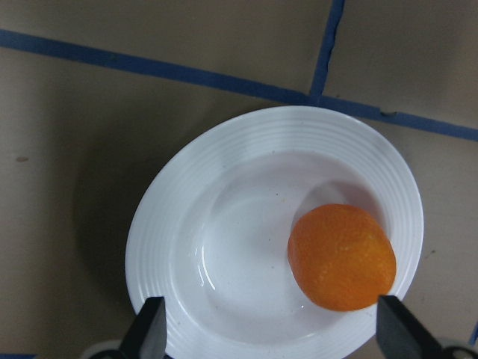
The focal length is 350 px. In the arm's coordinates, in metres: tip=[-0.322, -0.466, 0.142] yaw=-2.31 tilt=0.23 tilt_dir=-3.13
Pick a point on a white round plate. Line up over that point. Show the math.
White round plate: pixel (216, 216)
Going straight down, the gripper lands at: (237, 225)
Offset right in the picture ≈ -0.015 m
Offset up in the picture ≈ 0.009 m
Picture right, in the arm's axes = (cos(yaw), sin(yaw)) = (cos(-2.31), sin(-2.31)) = (-0.674, -0.739)
Picture up, in the arm's axes = (-sin(yaw), cos(yaw)) = (0.739, -0.674)
Move = offset right × picture right + offset up × picture up = -0.015 × (-0.674, -0.739) + 0.009 × (0.739, -0.674) = (0.017, 0.005) m
New position = tip + move = (-0.322, -0.466) + (0.017, 0.005) = (-0.305, -0.461) m
Distance to move = √(0.017² + 0.005²) = 0.018 m
Already lined up (within 0.02 m)? 0.018 < 0.02, so yes
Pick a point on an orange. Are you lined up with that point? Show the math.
Orange: pixel (340, 256)
Going straight down, the gripper lands at: (237, 225)
Offset right in the picture ≈ 0.059 m
Offset up in the picture ≈ -0.007 m
Picture right, in the arm's axes = (cos(yaw), sin(yaw)) = (cos(-2.31), sin(-2.31)) = (-0.674, -0.739)
Picture up, in the arm's axes = (-sin(yaw), cos(yaw)) = (0.739, -0.674)
Move = offset right × picture right + offset up × picture up = 0.059 × (-0.674, -0.739) + (-0.007) × (0.739, -0.674) = (-0.045, -0.039) m
New position = tip + move = (-0.322, -0.466) + (-0.045, -0.039) = (-0.367, -0.505) m
Distance to move = √((-0.045)² + (-0.039)²) = 0.060 m
Lined up (within 0.02 m)? 0.060 ≥ 0.02, so no
